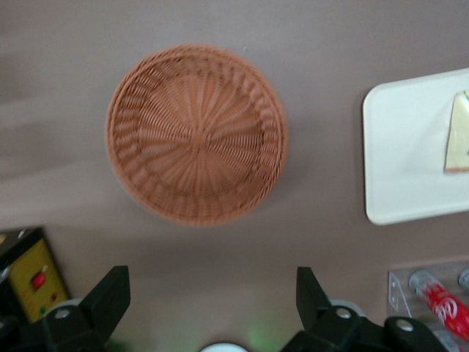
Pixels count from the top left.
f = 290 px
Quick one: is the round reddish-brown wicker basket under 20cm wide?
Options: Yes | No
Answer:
No
